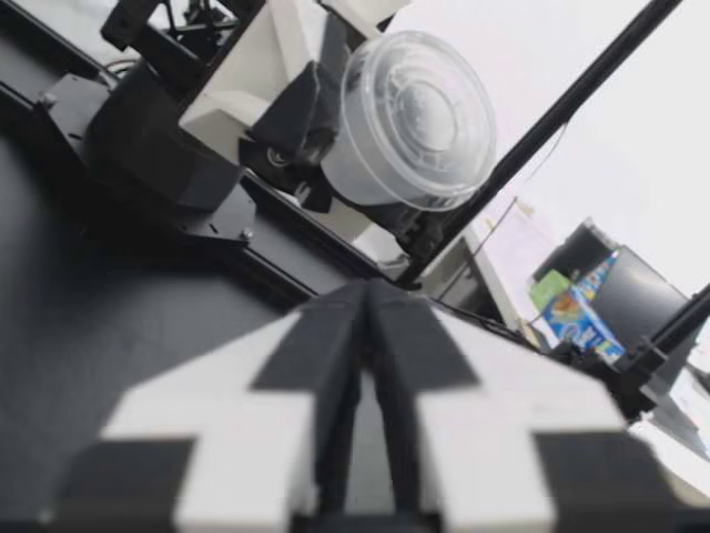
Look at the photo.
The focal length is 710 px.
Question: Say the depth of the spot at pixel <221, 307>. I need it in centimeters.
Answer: ~54.6 cm

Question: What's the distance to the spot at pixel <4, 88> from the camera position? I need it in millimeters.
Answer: ~537 mm

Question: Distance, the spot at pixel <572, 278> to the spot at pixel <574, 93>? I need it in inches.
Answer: ~28.4 in

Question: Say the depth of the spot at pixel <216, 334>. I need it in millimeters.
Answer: ~513 mm

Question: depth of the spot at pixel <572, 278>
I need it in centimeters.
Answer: ~142.4 cm

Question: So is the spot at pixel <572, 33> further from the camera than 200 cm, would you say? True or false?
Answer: false

